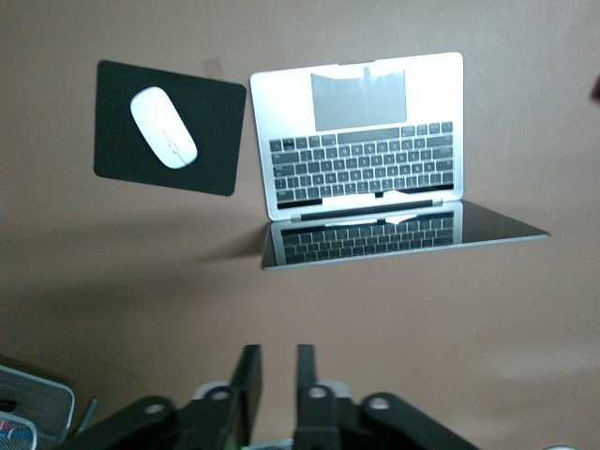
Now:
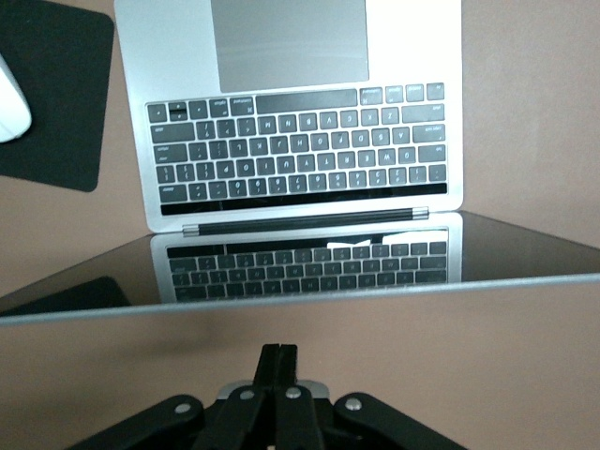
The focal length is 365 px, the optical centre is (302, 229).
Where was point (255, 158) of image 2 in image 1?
[336, 172]
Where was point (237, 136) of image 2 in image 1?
[325, 158]
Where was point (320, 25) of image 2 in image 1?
[377, 89]
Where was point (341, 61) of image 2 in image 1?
[390, 111]
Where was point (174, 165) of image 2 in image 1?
[286, 178]
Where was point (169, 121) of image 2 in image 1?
[283, 151]
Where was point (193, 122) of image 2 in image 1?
[298, 151]
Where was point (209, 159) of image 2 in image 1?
[308, 174]
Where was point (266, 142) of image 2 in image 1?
[343, 162]
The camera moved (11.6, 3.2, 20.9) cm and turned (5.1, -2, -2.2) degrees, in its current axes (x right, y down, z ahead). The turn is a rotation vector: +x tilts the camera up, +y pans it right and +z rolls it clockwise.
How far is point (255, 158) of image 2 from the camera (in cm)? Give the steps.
Same point in image 1: (336, 172)
Lens distortion: small
Corrected for the turn = (336, 172) rotated by (-5.1, 2, 2.2) degrees = (350, 206)
Parallax in x = 350 - 255 = 95 px
Pixels from centre = 350 - 302 = 48 px
Depth = (focal length * move right - pixels from centre * move ahead) / parallax = (365 * 11.6 - 48 * 20.9) / 95 = (4234 - 1003.2) / 95 = 3230.8 / 95 = 34.0 cm
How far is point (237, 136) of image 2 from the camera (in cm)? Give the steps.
Same point in image 1: (325, 158)
Lens distortion: small
Corrected for the turn = (325, 158) rotated by (-5.1, 2, 2.2) degrees = (340, 192)
Parallax in x = 340 - 237 = 103 px
Pixels from centre = 340 - 302 = 38 px
Depth = (focal length * move right - pixels from centre * move ahead) / parallax = (365 * 11.6 - 38 * 20.9) / 103 = (4234 - 794.2) / 103 = 3439.8 / 103 = 33.4 cm
